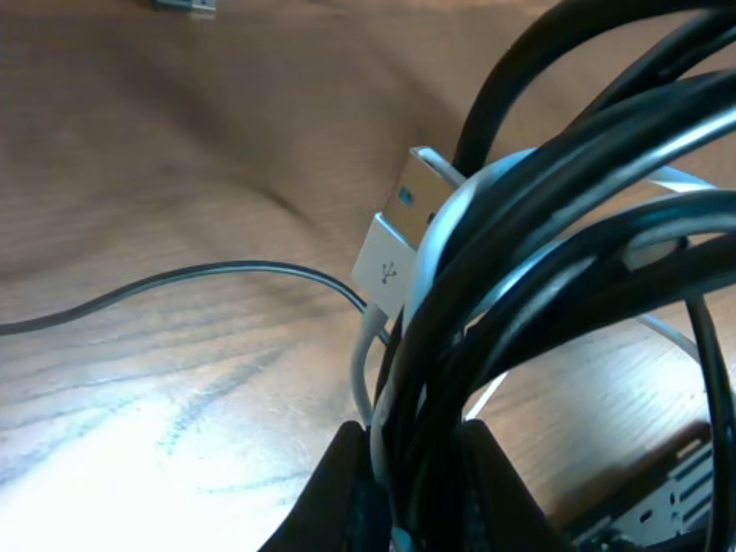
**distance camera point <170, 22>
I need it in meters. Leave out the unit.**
0.259

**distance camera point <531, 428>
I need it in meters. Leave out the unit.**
0.362

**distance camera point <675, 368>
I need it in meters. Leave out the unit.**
0.437

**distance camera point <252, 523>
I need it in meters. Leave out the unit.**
0.279

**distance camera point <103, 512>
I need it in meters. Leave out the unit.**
0.250

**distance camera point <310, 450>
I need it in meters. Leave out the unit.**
0.292

